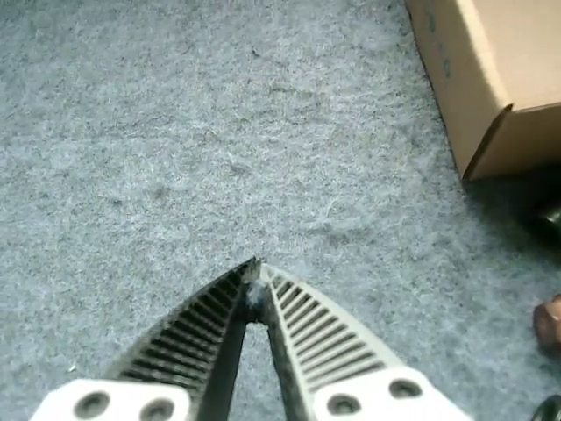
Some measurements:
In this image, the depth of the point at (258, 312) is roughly 120 mm.
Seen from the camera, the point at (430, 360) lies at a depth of 143 mm.
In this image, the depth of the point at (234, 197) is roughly 184 mm.
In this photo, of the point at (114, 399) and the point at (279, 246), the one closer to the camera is the point at (114, 399).
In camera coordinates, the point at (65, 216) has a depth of 202 mm.
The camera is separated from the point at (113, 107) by 221 mm.
